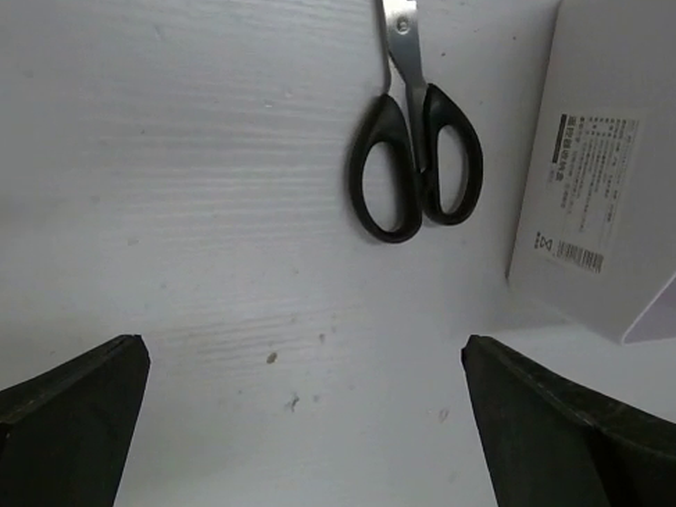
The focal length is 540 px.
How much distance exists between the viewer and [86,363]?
0.12 m

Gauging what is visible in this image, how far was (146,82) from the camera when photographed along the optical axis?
18.9cm

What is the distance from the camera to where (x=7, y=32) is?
170 mm

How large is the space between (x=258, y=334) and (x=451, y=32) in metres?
0.15

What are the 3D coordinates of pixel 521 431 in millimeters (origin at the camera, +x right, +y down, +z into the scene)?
(37, 36, 108)

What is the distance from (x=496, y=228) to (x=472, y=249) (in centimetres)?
1.6

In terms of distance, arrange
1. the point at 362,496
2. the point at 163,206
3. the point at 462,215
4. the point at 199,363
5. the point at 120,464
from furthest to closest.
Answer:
the point at 362,496, the point at 462,215, the point at 199,363, the point at 163,206, the point at 120,464

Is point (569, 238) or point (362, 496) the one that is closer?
point (569, 238)

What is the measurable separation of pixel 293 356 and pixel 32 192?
12.3 centimetres

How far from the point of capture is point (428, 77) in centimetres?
23.3

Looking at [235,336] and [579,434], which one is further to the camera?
[235,336]

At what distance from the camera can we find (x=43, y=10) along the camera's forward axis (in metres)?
0.17

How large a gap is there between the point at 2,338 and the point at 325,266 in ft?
0.42

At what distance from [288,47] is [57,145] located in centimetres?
8.9

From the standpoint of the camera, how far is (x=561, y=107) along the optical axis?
9.75 inches

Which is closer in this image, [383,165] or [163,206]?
[163,206]

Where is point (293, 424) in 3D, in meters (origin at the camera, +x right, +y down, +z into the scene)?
(-0.021, 0.081, 0.252)

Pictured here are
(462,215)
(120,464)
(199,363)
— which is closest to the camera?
(120,464)

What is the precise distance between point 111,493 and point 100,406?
2.3 cm

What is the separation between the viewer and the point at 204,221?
21.0 centimetres

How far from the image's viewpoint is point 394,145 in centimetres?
23.1

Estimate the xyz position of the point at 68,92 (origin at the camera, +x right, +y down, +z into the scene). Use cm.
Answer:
(-8.9, -5.3, 18.0)

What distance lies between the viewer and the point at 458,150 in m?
0.25
